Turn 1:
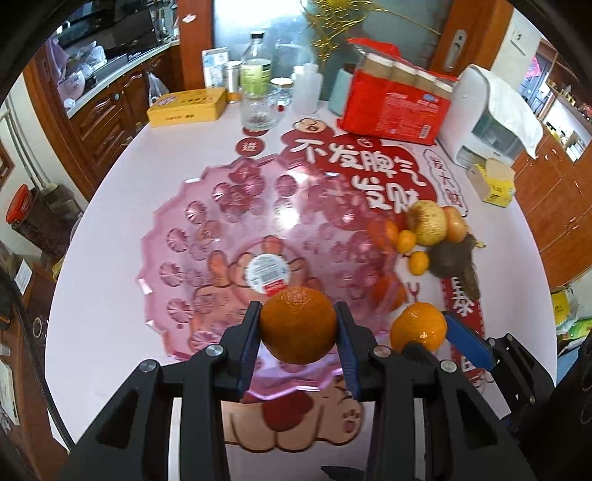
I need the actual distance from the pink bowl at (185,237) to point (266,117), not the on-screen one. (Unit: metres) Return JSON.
{"estimate_m": 0.317}
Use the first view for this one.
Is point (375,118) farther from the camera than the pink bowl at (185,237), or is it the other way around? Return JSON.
{"estimate": "point (375,118)"}
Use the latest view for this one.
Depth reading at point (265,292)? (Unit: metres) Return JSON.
{"estimate_m": 0.270}
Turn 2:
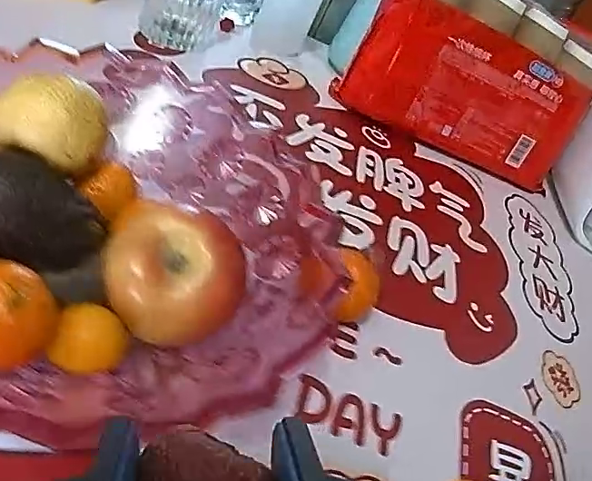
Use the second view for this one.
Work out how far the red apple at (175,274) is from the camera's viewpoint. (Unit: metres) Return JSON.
{"estimate_m": 0.239}
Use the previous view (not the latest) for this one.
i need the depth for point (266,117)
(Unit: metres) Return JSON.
{"estimate_m": 0.415}
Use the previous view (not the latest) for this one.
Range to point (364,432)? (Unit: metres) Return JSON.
{"estimate_m": 0.200}
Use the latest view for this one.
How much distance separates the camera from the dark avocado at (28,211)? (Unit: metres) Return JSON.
{"estimate_m": 0.254}
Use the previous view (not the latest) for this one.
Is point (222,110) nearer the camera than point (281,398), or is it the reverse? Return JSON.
{"estimate": "point (281,398)"}
